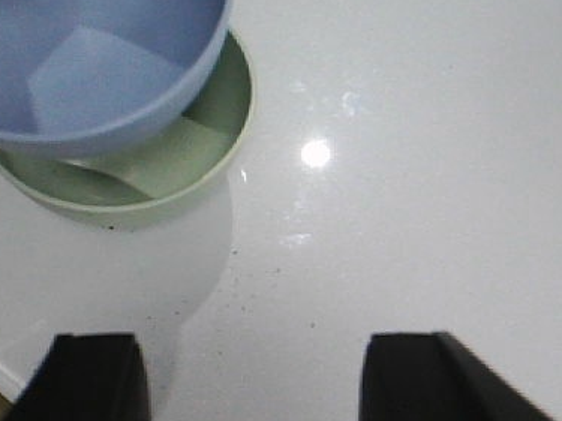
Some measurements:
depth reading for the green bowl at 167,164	38.5 centimeters
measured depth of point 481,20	46.3 centimeters
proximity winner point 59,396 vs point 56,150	point 59,396
